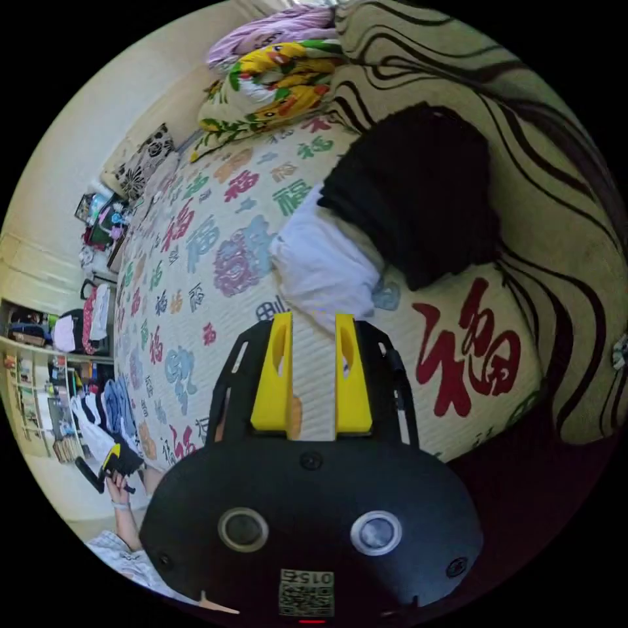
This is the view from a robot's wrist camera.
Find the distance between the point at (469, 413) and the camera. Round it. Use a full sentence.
The camera sees the point at (469, 413) at a depth of 17 centimetres.
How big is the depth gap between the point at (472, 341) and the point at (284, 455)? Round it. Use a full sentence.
How much farther the point at (472, 341) is than the point at (284, 455) from the camera: 15 centimetres.
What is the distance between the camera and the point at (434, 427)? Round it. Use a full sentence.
Measured from the camera, the point at (434, 427) is 19 centimetres away.
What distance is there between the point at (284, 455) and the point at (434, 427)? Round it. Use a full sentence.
Measured point to point, the point at (284, 455) and the point at (434, 427) are 24 centimetres apart.
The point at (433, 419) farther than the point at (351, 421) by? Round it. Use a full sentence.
Relative to the camera, the point at (433, 419) is deeper than the point at (351, 421) by 13 centimetres.
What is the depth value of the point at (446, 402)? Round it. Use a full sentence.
The point at (446, 402) lies at roughly 19 centimetres from the camera.
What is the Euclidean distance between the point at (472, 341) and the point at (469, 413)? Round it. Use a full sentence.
The point at (469, 413) lies at a distance from the point at (472, 341) of about 10 centimetres.
